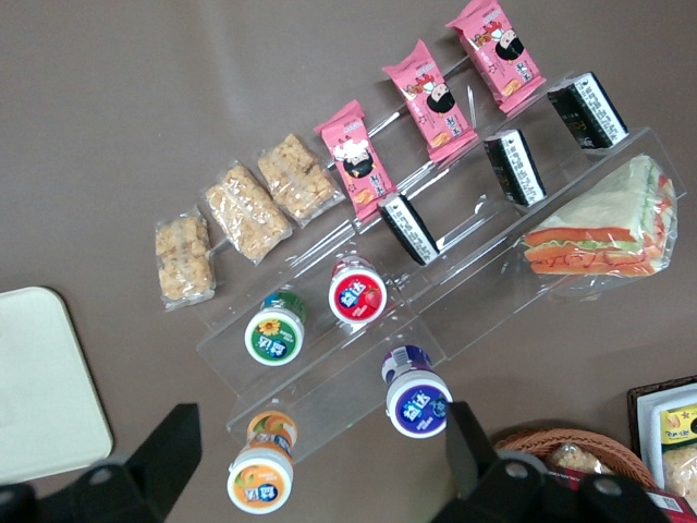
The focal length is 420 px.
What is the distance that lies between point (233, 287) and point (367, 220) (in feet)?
0.671

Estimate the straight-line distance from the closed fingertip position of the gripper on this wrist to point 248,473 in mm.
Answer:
250

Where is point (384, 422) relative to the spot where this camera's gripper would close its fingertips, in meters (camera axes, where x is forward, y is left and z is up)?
(0.450, -0.055, -0.178)

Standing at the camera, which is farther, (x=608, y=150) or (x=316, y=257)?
(x=316, y=257)

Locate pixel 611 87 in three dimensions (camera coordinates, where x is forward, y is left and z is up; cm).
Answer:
(53.0, -32.9, 22.3)

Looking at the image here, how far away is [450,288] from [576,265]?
21.5 centimetres

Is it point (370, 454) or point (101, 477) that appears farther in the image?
point (370, 454)

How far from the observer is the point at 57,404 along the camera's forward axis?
0.582 meters

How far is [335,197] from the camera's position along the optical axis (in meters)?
0.490

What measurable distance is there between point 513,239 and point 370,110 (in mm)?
238

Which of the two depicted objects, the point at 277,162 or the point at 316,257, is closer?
the point at 277,162

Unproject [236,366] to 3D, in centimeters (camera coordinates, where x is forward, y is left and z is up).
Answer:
(58.3, 16.2, -14.6)

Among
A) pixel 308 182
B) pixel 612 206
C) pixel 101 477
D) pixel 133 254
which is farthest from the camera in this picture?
pixel 133 254

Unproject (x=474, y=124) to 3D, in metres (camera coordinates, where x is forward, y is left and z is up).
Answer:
(0.529, -0.153, 0.174)

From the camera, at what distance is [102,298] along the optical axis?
0.561 metres

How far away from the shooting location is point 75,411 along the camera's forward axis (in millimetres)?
584

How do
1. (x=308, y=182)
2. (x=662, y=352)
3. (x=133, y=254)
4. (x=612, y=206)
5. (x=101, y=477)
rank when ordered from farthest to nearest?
(x=662, y=352)
(x=133, y=254)
(x=308, y=182)
(x=612, y=206)
(x=101, y=477)

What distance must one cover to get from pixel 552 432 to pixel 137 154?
66.6 centimetres

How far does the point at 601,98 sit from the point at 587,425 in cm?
46.7

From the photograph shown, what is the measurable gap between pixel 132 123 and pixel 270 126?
0.174 meters

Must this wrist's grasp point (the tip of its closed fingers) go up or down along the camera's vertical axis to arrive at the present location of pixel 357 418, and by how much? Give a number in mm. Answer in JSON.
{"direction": "down", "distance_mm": 112}

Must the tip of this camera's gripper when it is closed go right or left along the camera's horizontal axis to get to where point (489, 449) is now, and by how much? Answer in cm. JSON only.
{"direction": "right", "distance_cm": 4.5}

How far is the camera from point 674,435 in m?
0.575

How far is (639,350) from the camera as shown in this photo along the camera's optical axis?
0.596 metres

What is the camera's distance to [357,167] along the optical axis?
474 millimetres

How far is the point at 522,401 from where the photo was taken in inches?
23.81

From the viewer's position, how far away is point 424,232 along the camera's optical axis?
414mm
